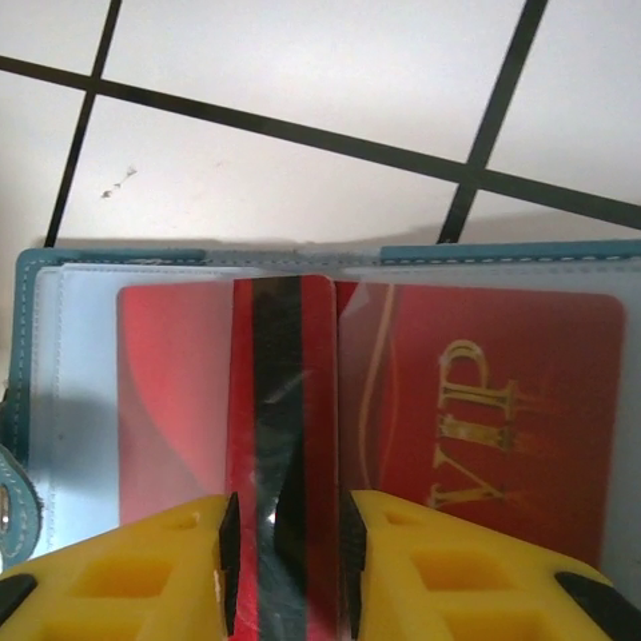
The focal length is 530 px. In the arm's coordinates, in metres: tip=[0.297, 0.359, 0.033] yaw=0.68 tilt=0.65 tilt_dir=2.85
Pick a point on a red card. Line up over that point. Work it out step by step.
Red card: at (281, 362)
Where the gripper would land: (291, 520)
Gap right in the image ≈ -0.003 m
Gap up in the image ≈ 0.028 m
Image right, in the arm's axes = (cos(yaw), sin(yaw)) = (cos(0.68), sin(0.68)) = (0.778, 0.629)
Image up, in the arm's axes = (-sin(yaw), cos(yaw)) = (-0.629, 0.778)
Move = gap right × image right + gap up × image up = -0.003 × (0.778, 0.629) + 0.028 × (-0.629, 0.778) = (-0.020, 0.020) m
New position = tip + move = (0.297, 0.359) + (-0.020, 0.020) = (0.277, 0.379) m
Length of the move = √((-0.020)² + 0.020²) = 0.028 m
Lined up to begin with (within 0.02 m)? 0.028 ≥ 0.02, so no
